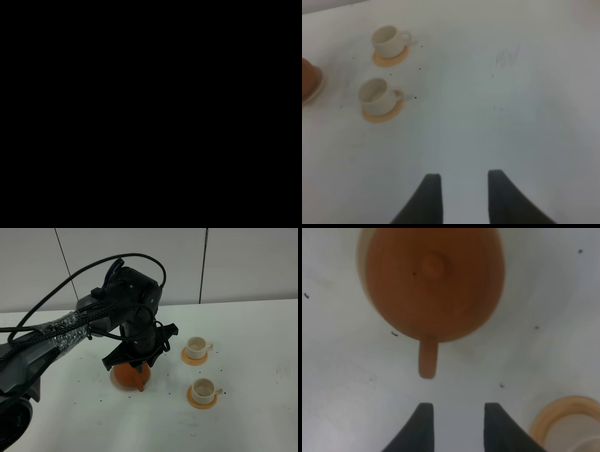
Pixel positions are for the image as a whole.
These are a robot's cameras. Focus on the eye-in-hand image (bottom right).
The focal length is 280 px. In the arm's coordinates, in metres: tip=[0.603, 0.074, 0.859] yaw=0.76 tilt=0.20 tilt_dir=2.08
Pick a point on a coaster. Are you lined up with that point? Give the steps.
Coaster: pixel (544, 421)
Spot straight below the gripper: (449, 350)
Offset right in the picture ≈ 0.082 m
Offset up in the picture ≈ -0.066 m
Picture right, in the arm's axes = (cos(yaw), sin(yaw)) = (cos(0.76), sin(0.76)) = (0.725, 0.689)
Picture up, in the arm's axes = (-sin(yaw), cos(yaw)) = (-0.689, 0.725)
Move = offset right · picture right + offset up · picture up = 0.082 · (0.725, 0.689) + (-0.066) · (-0.689, 0.725) = (0.105, 0.009) m
Goal = tip + move = (0.603, 0.074) + (0.105, 0.009) = (0.708, 0.083) m
Length of the move = √(0.105² + 0.009²) = 0.105 m
Lined up (within 0.02 m)? 0.105 ≥ 0.02, so no
